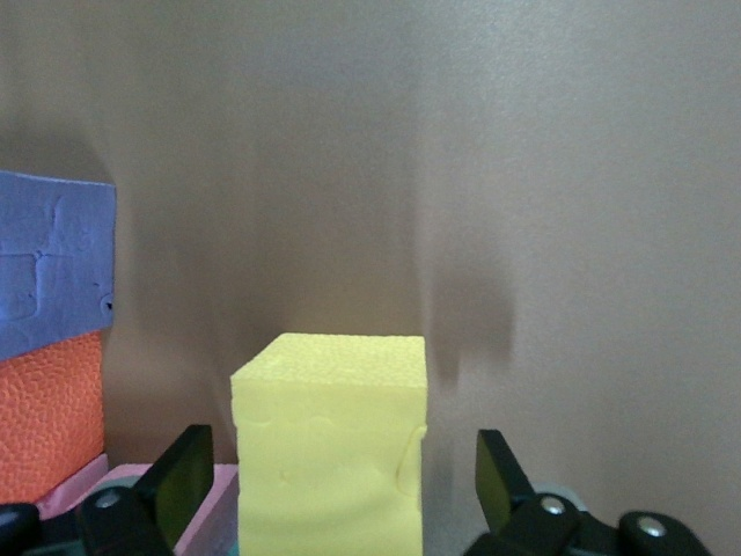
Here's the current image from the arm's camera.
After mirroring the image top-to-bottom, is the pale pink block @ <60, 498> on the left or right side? Left
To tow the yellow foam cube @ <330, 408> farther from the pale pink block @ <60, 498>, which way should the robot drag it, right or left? Right
